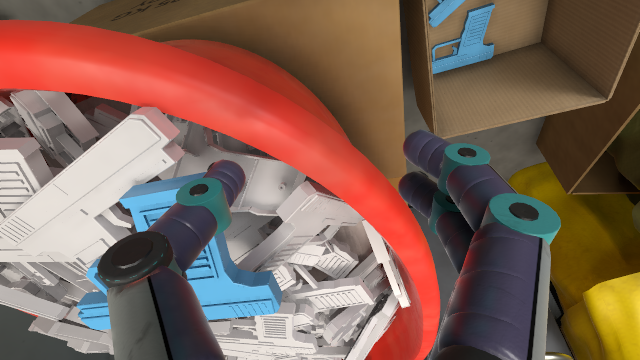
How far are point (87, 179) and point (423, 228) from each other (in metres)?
1.011

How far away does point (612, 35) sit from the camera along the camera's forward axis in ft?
1.469

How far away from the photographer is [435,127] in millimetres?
543

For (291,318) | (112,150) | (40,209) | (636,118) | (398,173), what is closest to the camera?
(112,150)

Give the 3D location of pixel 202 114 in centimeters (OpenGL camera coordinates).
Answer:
(-6.4, 3.6, -15.6)

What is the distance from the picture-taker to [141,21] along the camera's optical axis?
0.387m

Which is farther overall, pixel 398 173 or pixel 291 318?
pixel 398 173

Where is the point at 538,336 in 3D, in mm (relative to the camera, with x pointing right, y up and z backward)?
(36, -26, -47)

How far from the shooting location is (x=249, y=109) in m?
0.156

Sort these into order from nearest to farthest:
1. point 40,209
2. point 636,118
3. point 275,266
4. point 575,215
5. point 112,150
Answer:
1. point 112,150
2. point 40,209
3. point 275,266
4. point 636,118
5. point 575,215

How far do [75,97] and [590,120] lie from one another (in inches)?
35.66

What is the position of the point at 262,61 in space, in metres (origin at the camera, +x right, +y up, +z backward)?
(-0.068, 0.139, -0.337)

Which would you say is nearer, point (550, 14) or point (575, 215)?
point (550, 14)

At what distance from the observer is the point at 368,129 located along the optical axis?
437 millimetres

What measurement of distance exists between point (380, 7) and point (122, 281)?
1.130 feet

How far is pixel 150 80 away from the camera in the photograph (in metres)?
0.143

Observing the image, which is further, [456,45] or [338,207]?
[456,45]

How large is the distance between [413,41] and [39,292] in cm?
63.4

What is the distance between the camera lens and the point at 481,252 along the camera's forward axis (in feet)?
0.202

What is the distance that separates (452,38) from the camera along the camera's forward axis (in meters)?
0.647

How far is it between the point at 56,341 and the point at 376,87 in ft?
6.835

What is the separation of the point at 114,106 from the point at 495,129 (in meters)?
0.901

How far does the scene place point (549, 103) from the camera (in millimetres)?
523
